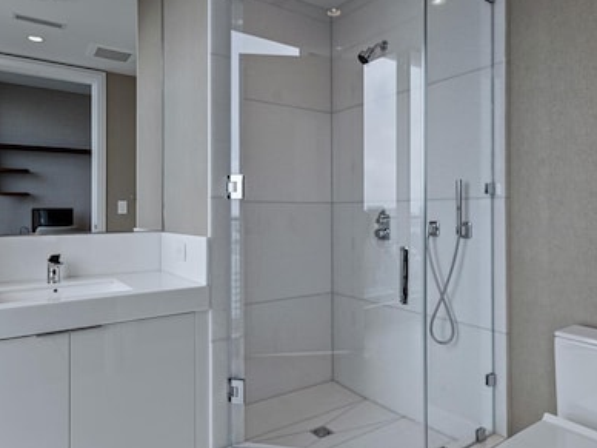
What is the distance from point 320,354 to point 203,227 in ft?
2.87

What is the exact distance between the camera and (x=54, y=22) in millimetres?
2106

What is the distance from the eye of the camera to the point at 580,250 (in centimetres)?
187

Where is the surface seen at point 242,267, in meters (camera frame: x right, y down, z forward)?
(-0.25, 0.19, 2.07)

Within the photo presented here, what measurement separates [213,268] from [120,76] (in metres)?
1.07

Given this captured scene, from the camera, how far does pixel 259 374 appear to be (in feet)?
7.04

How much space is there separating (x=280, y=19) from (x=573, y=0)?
1.22 m

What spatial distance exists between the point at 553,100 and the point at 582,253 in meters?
0.64

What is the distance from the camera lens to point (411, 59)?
2.06 metres

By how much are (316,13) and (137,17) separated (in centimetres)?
88

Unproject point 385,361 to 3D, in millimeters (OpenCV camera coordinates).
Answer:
(411, 648, 2211)

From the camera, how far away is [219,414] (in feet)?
6.45

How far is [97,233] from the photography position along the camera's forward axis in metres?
2.20

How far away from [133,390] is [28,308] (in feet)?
1.59

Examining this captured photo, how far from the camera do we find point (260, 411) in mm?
2116

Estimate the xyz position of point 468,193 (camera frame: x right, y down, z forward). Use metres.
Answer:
(0.79, -0.14, 2.17)

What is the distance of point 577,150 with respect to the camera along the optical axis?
187cm

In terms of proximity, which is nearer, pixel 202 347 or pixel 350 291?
pixel 202 347

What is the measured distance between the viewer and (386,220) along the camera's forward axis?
85.0 inches
